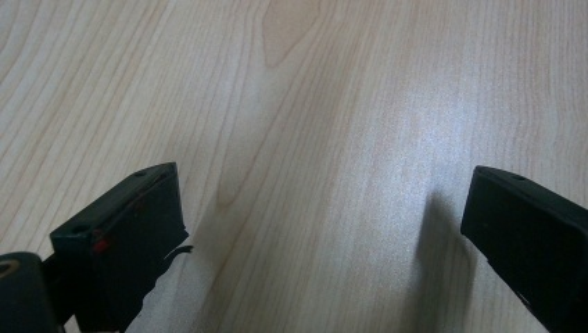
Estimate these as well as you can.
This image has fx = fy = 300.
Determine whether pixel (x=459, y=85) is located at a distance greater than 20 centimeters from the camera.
no

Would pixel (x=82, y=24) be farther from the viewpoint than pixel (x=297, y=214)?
yes

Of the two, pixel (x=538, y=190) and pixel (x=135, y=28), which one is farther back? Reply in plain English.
Comparing pixel (x=538, y=190) with pixel (x=135, y=28), the object at greater depth is pixel (x=135, y=28).

